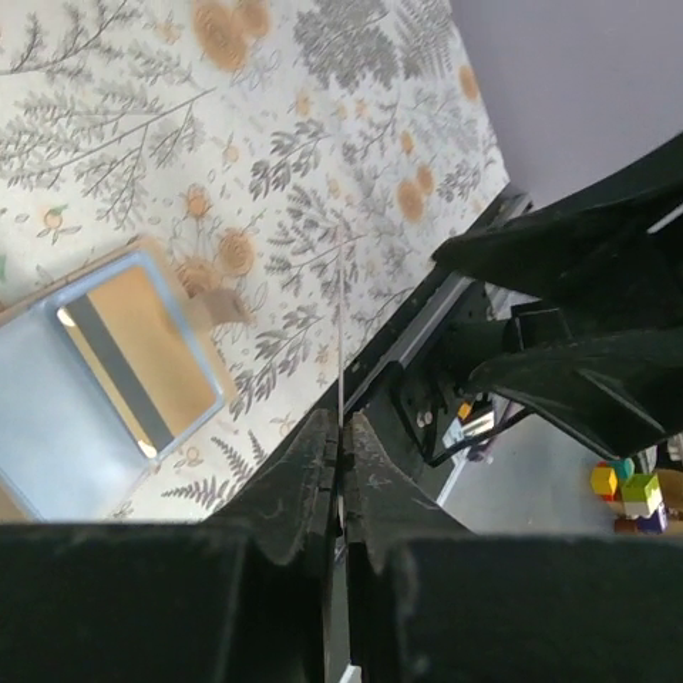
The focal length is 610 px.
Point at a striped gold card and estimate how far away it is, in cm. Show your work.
Position in the image: (120, 326)
Endpoints: (97, 286), (183, 430)
Apparent span = √((183 - 97)² + (430 - 286)²) = 168 px
True span ≈ 8.4 cm
Depth = focal length × true span / apparent span = 610 × 8.4 / 168 = 30.5 cm
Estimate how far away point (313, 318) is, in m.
0.427
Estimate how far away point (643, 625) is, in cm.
3.1
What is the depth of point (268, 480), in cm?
9.8
